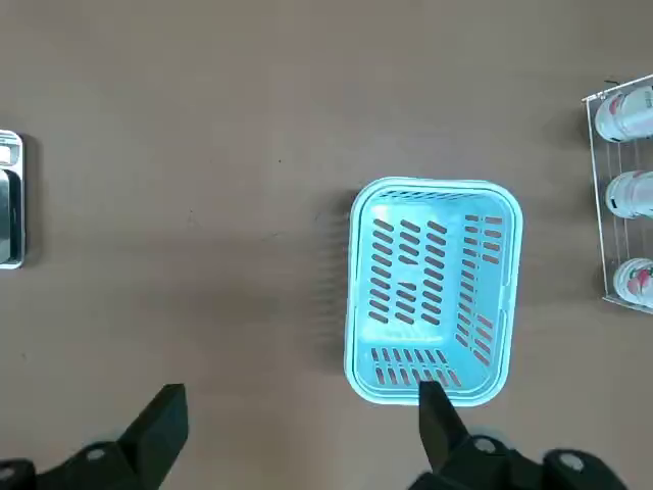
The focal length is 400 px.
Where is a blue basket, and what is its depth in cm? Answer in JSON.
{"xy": [436, 244], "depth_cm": 61.1}
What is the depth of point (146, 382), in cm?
63.0
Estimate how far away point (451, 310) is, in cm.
62.2
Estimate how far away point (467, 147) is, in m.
0.595
